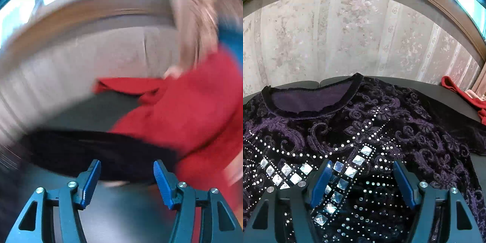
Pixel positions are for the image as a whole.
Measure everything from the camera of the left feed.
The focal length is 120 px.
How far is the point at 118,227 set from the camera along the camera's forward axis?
0.445 feet

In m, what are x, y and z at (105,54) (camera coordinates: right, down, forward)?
(-0.064, -0.255, 0.382)

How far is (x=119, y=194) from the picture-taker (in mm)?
182

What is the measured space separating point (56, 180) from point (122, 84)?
39.3 centimetres

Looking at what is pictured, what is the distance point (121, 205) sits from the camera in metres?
0.167

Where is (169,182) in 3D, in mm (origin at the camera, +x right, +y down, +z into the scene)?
(36, 46, 73)

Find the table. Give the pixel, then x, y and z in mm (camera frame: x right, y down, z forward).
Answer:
[119, 205], at (-5, 149, 166)

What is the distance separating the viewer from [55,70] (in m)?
0.375

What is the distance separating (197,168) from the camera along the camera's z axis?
0.162m

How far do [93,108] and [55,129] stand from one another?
0.166 meters

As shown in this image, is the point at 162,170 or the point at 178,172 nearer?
the point at 162,170

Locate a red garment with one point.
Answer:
(192,116)

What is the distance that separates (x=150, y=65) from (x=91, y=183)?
1.539ft

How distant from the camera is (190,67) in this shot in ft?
1.411

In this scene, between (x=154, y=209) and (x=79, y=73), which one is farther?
(x=79, y=73)

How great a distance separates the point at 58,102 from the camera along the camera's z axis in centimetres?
46.6

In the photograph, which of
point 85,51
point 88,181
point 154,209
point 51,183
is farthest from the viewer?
point 85,51

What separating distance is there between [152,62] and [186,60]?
0.168 metres

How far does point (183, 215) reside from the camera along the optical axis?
1.61 inches
